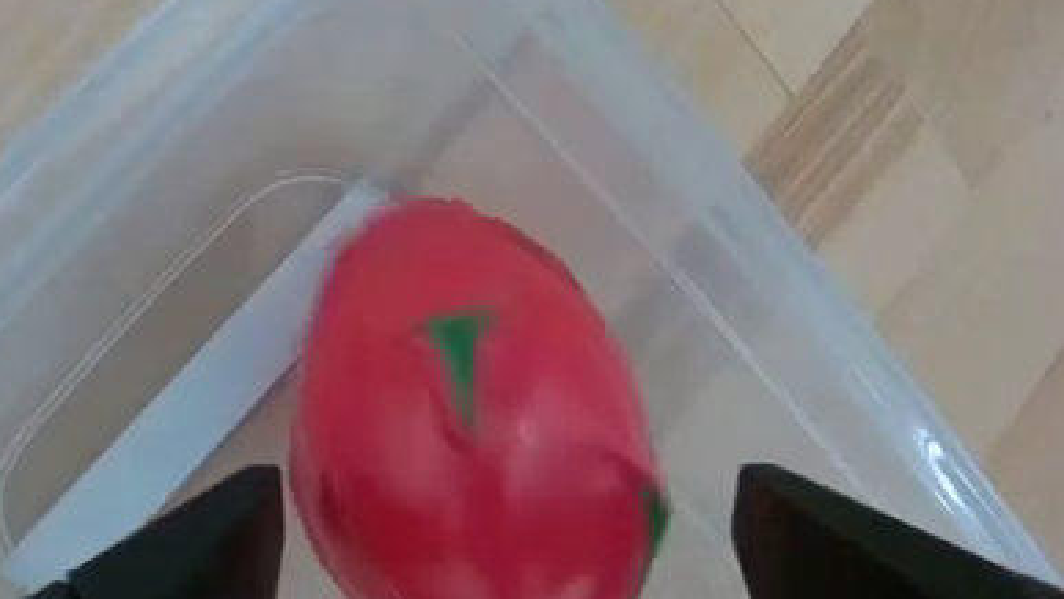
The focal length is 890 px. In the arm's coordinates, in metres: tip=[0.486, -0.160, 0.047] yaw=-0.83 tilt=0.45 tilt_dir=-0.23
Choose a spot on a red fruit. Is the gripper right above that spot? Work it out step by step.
Red fruit: pixel (474, 484)
Going straight down, the gripper lands at: (518, 512)
Gap right in the image ≈ -0.012 m
Gap up in the image ≈ 0.007 m
Image right, in the arm's axes = (cos(yaw), sin(yaw)) = (cos(-0.83), sin(-0.83)) = (0.675, -0.738)
Image up, in the arm's axes = (-sin(yaw), cos(yaw)) = (0.738, 0.675)
Move = gap right × image right + gap up × image up = -0.012 × (0.675, -0.738) + 0.007 × (0.738, 0.675) = (-0.003, 0.014) m
Goal = tip + move = (0.486, -0.160) + (-0.003, 0.014) = (0.483, -0.146) m
Length of the move = √((-0.003)² + 0.014²) = 0.014 m
Lined up (within 0.02 m)? 0.014 < 0.02, so yes
